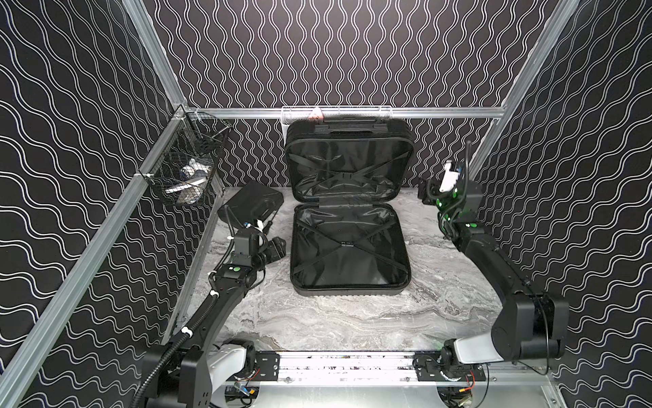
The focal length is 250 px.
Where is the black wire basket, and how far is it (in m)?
(180, 170), 0.855 m
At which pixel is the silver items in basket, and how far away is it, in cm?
(190, 188), 74.9 cm
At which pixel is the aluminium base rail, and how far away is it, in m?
(379, 368), 0.769 m
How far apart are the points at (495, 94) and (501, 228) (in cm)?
49.5
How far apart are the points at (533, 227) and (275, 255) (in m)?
0.820
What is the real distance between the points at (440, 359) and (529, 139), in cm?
76.4
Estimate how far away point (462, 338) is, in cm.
64.9
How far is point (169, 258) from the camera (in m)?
0.874
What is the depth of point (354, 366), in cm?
77.0
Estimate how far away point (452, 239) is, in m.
0.625
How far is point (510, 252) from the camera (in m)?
0.924
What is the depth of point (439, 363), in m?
0.750
